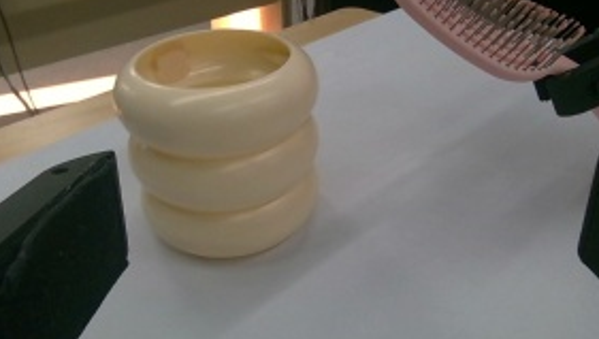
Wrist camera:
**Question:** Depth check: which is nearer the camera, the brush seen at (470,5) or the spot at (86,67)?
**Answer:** The brush seen at (470,5).

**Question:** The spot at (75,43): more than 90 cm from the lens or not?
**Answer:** Yes.

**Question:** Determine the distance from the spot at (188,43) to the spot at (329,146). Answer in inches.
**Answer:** Roughly 5.2 in.

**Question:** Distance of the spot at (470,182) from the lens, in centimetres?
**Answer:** Roughly 30.8 cm.

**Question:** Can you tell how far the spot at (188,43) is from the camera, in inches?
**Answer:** Roughly 10.5 in.

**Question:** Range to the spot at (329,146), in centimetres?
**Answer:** Roughly 35.0 cm.

